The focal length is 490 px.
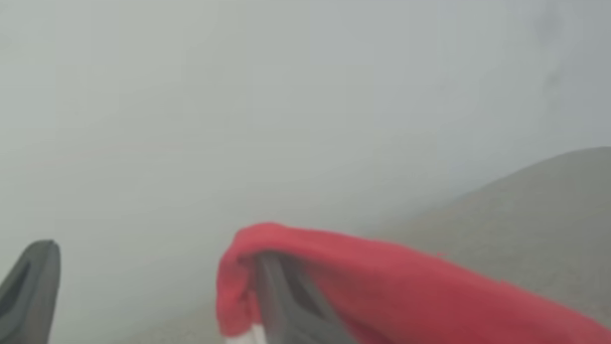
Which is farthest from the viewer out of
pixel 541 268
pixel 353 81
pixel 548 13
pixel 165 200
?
pixel 548 13

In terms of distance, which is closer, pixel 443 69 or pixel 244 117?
pixel 244 117

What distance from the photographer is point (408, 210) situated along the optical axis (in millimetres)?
722

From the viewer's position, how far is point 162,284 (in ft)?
1.767

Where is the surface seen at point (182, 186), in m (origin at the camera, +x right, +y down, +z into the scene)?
(-0.134, 0.014, 0.524)

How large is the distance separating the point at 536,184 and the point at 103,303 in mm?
497

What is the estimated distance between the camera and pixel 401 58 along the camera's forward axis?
648 mm

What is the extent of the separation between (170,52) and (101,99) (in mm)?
85

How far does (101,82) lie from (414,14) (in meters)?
0.385

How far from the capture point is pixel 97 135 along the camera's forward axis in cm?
46.1

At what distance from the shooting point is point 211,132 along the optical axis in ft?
1.737

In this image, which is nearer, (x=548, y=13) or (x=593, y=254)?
(x=593, y=254)

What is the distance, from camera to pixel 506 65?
75.0 centimetres

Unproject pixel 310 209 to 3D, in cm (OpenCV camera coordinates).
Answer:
(0.5, 4.6, 62.9)

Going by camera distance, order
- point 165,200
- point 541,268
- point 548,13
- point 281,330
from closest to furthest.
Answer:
point 281,330, point 541,268, point 165,200, point 548,13

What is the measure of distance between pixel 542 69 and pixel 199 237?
1.811ft

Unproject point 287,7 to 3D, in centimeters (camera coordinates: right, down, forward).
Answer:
(-2.1, -17.6, 54.7)

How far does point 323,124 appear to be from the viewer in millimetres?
609

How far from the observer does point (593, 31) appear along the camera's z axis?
2.733 ft

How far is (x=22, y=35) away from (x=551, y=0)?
0.689 meters

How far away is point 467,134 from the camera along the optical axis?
0.745 metres

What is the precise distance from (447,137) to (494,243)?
0.875ft
